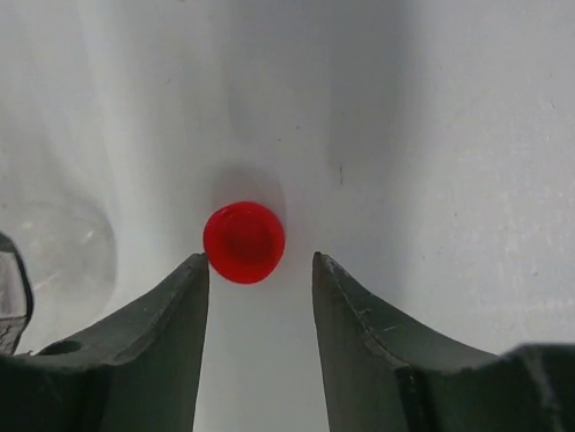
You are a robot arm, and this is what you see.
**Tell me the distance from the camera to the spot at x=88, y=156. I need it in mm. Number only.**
205

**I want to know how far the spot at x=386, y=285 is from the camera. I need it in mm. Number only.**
178

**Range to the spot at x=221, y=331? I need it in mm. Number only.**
207

